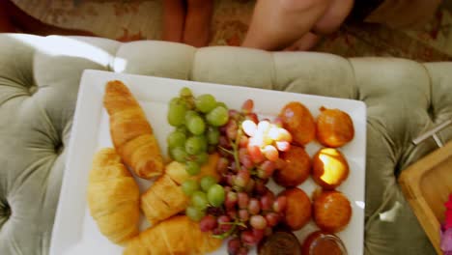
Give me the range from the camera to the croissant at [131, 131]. around 726 mm
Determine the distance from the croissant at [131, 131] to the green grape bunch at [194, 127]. around 79 mm
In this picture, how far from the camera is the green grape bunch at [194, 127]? around 707 mm
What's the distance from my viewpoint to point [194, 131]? around 709 mm
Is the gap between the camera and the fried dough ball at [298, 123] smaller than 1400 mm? yes
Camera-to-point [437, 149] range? around 800 mm
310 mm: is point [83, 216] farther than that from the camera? yes
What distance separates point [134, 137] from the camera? around 726 mm
